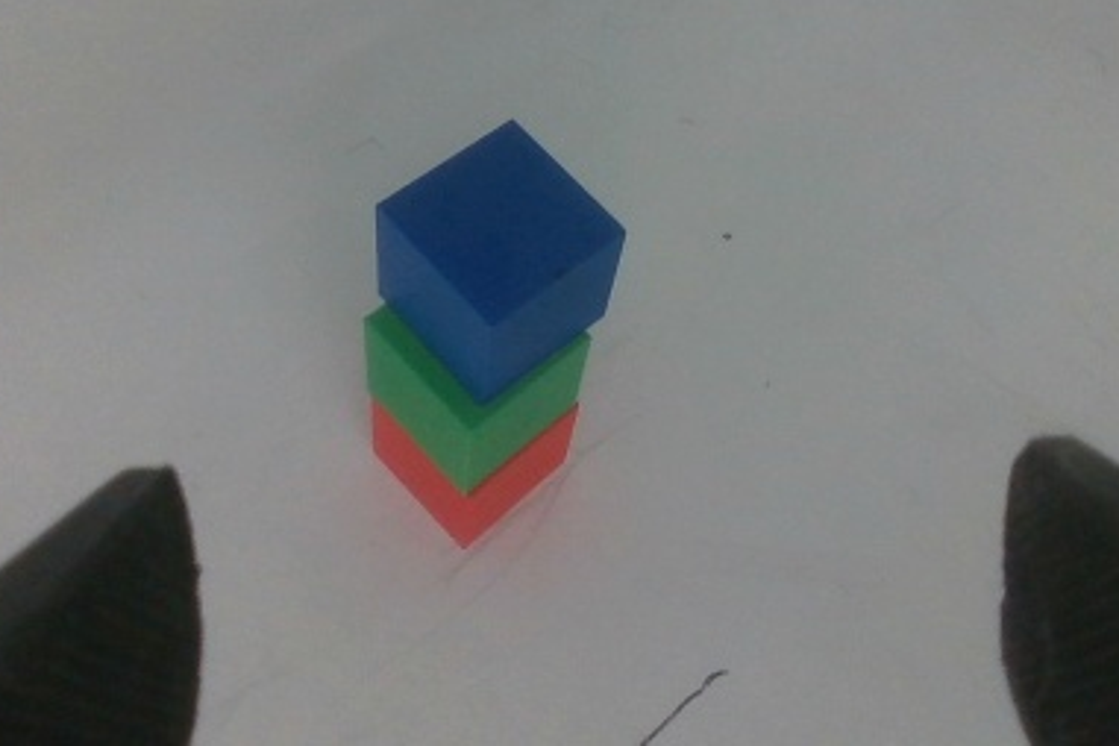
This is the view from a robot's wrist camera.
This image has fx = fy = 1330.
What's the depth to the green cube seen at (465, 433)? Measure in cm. Close to 39.3 centimetres.
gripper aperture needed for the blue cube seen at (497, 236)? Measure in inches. 2.6 inches or so.
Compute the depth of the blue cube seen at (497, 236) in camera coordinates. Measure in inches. It's 14.4 inches away.
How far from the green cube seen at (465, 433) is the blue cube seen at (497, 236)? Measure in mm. I get 66 millimetres.
